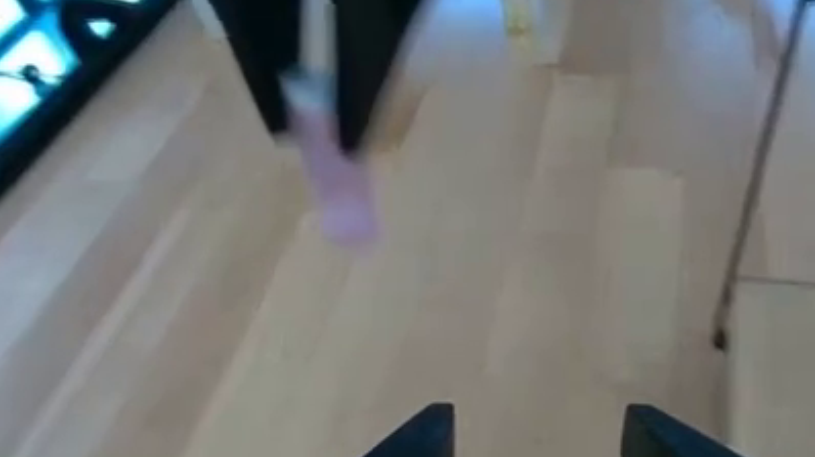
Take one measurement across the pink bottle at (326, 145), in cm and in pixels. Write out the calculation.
Actual size ≈ 7.1 cm
Edges: (302, 68), (358, 245)
Size in the image = √((358 − 302)² + (245 − 68)²) = 186 px
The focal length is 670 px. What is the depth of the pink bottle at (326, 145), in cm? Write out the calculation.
Depth = focal length × actual size ÷ size in the image = 670 × 7.1 ÷ 186 = 25.6 cm
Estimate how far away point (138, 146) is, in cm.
50.5
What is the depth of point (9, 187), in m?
0.490
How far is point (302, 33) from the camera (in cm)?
23.2
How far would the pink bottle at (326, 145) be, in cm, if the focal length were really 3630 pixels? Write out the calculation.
Depth = focal length × actual size ÷ size in the image = 3630 × 7.1 ÷ 186 = 138.6 cm
